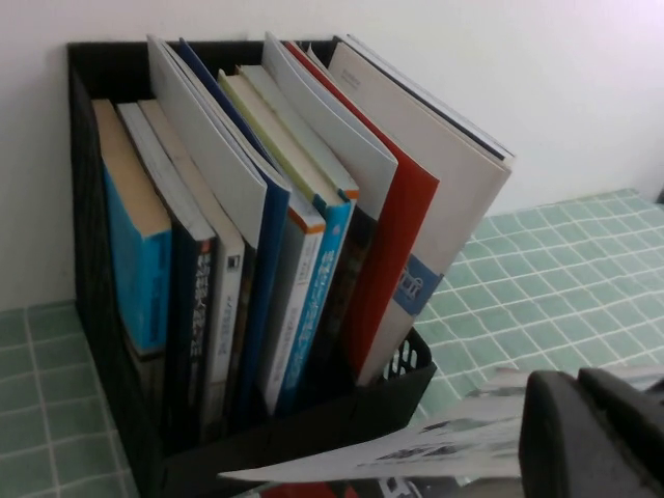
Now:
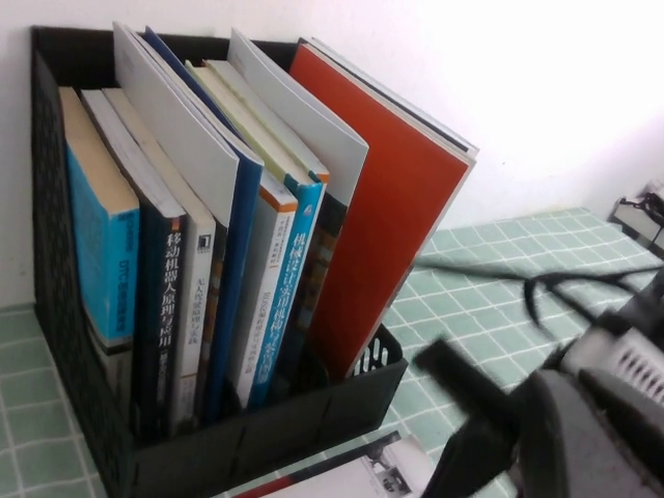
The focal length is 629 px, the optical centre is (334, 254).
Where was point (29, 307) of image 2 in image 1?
[70, 304]
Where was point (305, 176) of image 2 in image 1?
[334, 195]
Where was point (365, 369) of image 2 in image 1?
[394, 371]
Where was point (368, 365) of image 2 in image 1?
[397, 367]
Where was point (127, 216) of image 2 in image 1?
[159, 237]
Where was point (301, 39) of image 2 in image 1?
[337, 38]
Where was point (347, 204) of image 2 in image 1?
[376, 218]
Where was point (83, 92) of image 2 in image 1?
[119, 106]
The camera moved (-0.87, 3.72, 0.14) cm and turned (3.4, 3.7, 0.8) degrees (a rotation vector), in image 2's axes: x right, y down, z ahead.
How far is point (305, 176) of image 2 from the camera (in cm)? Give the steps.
Match in image 1: (334, 195)
Lens distortion: small
Without the rotation = (334, 195) rotated by (-3.4, -3.7, -0.8) degrees = (293, 233)
Shift in y = 233 - 176 = 57 px
Pixels from centre = 233 - 254 = -21 px
Depth = (focal length * move down - pixels from centre * move ahead) / shift = (629 * 3.72 - (-21) * 0.14) / 57 = (2339.88 - (-2.94)) / 57 = 2342.82 / 57 = 41.1 cm
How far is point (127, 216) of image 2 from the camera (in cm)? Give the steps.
Match in image 1: (159, 237)
Lens distortion: small
Without the rotation = (159, 237) rotated by (-3.4, -3.7, -0.8) degrees = (114, 277)
Shift in y = 277 - 216 = 61 px
Pixels from centre = 277 - 254 = 23 px
Depth = (focal length * move down - pixels from centre * move ahead) / shift = (629 * 3.72 - 23 * 0.14) / 61 = (2339.88 - 3.22) / 61 = 2336.66 / 61 = 38.3 cm
